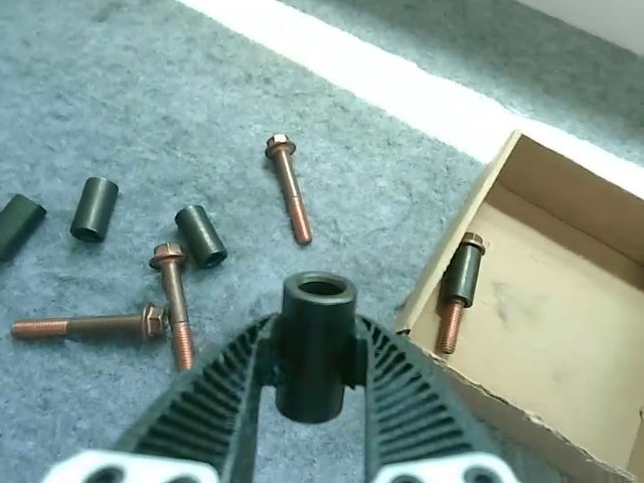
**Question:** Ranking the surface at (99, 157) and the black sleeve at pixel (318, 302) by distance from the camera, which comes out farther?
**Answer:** The surface at (99, 157) is further away.

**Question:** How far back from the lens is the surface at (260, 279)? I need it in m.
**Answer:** 0.261 m or so.

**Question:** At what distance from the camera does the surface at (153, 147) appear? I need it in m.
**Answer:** Approximately 0.293 m.

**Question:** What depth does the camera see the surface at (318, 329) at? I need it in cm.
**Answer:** Depth: 11.0 cm.

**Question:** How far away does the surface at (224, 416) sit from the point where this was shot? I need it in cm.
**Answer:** Maybe 8.8 cm.

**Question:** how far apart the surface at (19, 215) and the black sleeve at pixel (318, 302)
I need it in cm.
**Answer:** approx 21.8 cm

